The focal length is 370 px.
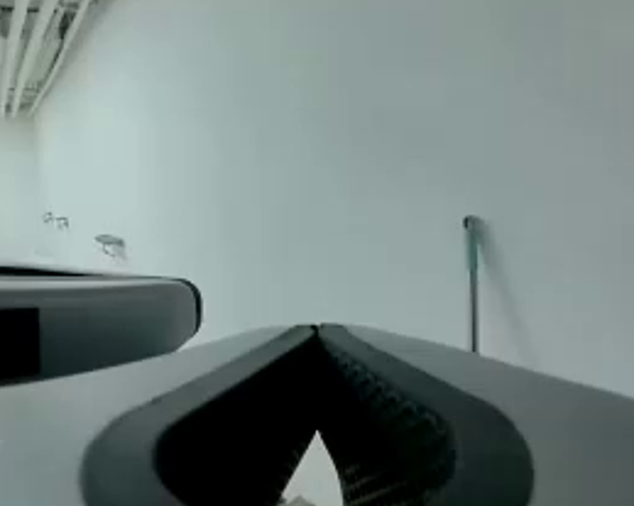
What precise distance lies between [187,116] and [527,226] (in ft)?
3.924

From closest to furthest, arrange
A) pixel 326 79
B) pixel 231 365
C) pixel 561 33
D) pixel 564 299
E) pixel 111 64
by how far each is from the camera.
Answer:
pixel 231 365 < pixel 561 33 < pixel 564 299 < pixel 326 79 < pixel 111 64

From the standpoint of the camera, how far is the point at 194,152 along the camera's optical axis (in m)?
1.312

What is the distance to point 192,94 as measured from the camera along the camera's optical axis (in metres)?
1.241

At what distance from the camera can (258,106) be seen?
3.332ft

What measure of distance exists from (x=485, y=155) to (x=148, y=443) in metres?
0.707

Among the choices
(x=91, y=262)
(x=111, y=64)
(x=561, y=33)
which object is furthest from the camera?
(x=91, y=262)

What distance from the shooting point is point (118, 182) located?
1.955 meters

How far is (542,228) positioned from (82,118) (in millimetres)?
2837

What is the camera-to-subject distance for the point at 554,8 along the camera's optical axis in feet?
1.534

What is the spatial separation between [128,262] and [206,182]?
109.4cm

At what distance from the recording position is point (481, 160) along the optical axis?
0.652 meters

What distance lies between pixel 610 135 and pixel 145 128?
1.724 metres

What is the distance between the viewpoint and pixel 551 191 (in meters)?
0.586

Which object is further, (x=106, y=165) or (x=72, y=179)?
(x=72, y=179)

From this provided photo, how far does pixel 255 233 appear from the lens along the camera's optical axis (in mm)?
1180

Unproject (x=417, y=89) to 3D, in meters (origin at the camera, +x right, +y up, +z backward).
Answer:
(0.209, 0.326, -0.687)

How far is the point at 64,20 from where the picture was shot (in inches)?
82.05

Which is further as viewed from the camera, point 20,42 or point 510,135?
point 20,42

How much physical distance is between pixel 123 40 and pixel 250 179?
1272 millimetres

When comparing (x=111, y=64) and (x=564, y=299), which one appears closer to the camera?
(x=564, y=299)

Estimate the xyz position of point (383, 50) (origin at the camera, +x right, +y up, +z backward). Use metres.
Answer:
(0.146, 0.430, -0.705)

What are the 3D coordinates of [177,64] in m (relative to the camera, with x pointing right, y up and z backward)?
(-0.564, 0.710, -1.272)
